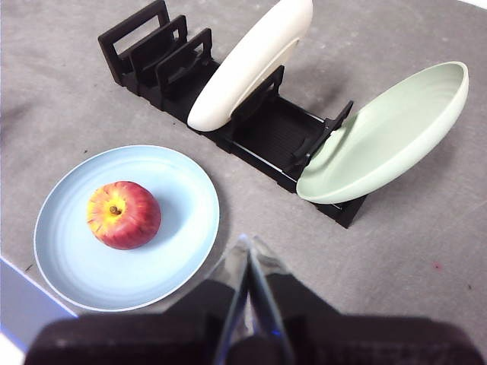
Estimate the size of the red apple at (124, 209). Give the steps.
True size ~ 7.1 cm
Edges: (124, 181), (124, 249)
Apparent size = 249 - 181 = 68 px
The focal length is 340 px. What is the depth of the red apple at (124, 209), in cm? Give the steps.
Distance = focal length * true size / apparent size = 340 * 7.1 / 68 = 35.5 cm
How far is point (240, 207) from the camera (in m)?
0.419
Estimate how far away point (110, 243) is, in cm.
34.5
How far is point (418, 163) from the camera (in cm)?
45.5
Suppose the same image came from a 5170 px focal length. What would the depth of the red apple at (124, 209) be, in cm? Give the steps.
Distance = focal length * true size / apparent size = 5170 * 7.1 / 68 = 539.8 cm
